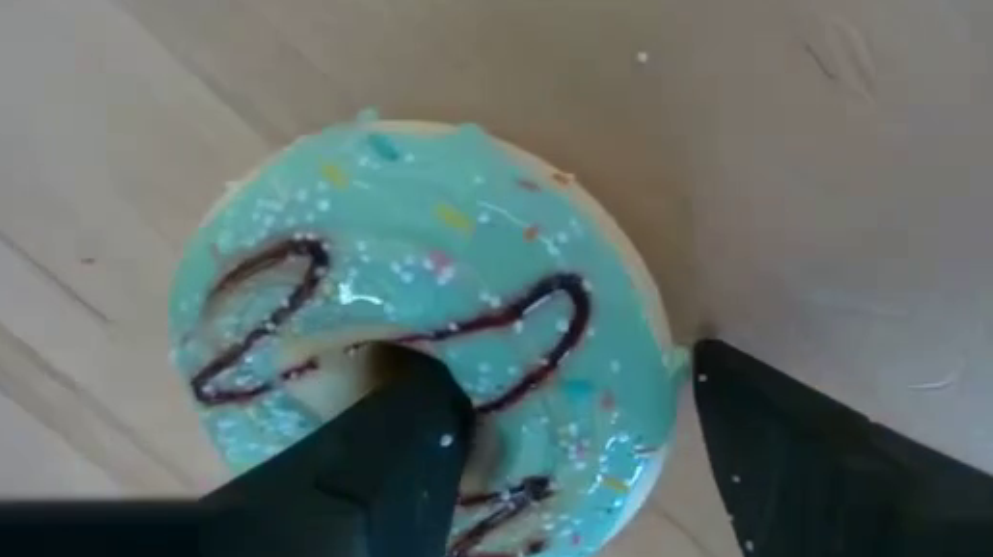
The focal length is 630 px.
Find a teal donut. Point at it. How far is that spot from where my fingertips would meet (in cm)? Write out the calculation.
Where the fingertips would meet: pixel (593, 370), depth ≈ 10.9 cm
Teal donut: pixel (403, 322), depth ≈ 8.5 cm
Ahead = object depth - fingertip depth = 8.5 - 10.9 = -2.4 cm
Right of the fingertips ≈ -2.8 cm
Down from the fingertips ≈ -1.0 cm
Total distance = √(ahead² + right² + down²) = √((-2.4)² + (-2.8)² + (-1.0)²) = 3.8 cm
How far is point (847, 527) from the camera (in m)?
0.062
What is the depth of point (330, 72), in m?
0.095
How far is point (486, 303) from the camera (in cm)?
8.3
